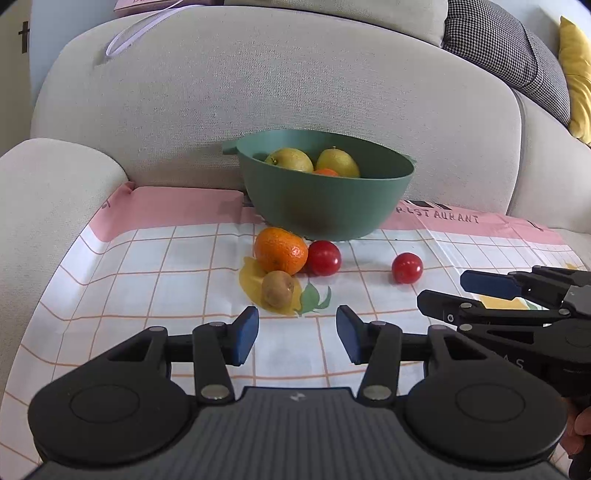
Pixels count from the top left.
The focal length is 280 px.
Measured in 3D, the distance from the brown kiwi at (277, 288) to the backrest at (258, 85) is 11.1 in.
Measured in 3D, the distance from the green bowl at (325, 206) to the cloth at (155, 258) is 6.5 in.
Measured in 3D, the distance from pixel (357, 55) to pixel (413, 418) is 16.8 in.
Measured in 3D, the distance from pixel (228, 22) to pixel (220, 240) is 12.7 in.
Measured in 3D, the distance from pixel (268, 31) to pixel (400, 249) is 13.6 in.
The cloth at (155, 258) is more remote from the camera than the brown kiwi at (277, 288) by 1.6 in.
